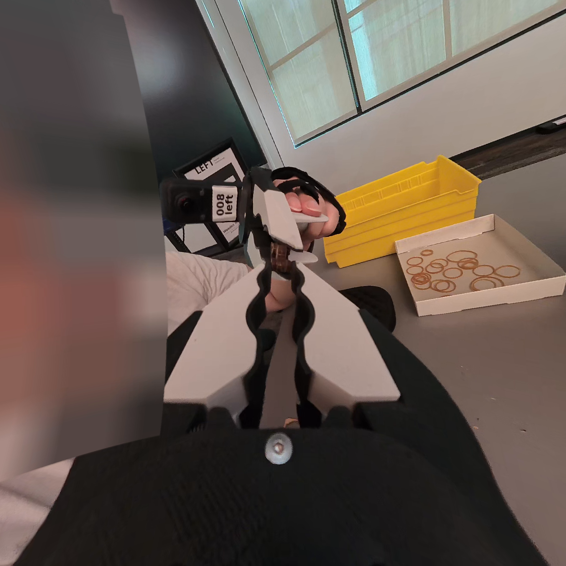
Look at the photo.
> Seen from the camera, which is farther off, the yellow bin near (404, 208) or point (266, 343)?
Point (266, 343).
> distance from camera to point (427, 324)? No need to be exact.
36 cm.
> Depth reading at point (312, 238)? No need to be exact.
25 cm.
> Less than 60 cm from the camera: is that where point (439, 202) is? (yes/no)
Yes.
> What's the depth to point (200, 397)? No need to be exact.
6 cm.
